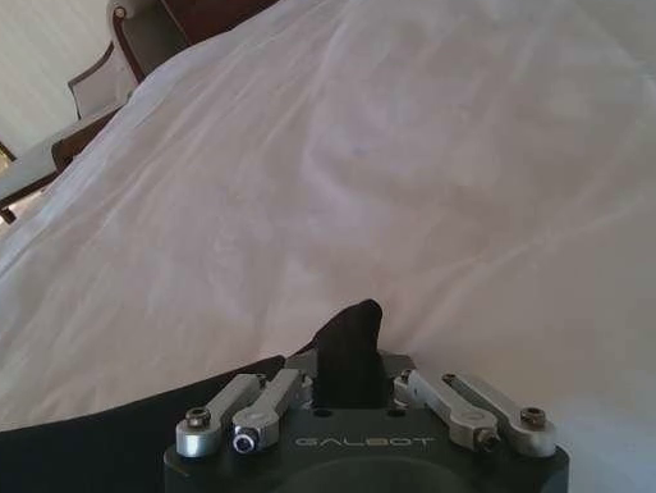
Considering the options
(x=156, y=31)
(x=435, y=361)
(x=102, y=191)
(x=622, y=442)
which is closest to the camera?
(x=622, y=442)

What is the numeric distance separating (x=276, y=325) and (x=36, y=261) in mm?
403

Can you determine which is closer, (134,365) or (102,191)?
(134,365)

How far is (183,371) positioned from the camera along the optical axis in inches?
12.10

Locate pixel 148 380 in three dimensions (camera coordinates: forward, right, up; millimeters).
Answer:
(316, -114, -86)

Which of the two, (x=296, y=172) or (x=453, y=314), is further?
(x=296, y=172)

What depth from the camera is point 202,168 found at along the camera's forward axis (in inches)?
21.60

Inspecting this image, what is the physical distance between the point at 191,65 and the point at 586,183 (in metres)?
1.031

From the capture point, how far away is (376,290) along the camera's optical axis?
27.6 centimetres

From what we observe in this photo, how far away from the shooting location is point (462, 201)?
0.979 feet

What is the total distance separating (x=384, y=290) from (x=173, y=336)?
158 mm

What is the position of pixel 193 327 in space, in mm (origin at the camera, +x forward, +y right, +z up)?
(339, -91, -55)

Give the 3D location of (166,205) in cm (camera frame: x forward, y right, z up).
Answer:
(52.1, -16.9, 4.3)

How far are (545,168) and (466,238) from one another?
2.53 inches

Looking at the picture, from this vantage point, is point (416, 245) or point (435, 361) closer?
point (435, 361)

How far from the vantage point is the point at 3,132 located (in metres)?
3.985

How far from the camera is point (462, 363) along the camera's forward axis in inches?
8.19

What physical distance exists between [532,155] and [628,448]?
7.34 inches

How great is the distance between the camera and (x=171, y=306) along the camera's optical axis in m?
0.370

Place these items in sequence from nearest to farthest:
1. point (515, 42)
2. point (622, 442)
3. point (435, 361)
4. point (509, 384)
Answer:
point (622, 442) → point (509, 384) → point (435, 361) → point (515, 42)

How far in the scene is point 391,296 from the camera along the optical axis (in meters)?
0.265

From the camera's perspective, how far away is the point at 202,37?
2.850 m

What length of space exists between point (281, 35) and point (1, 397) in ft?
2.362
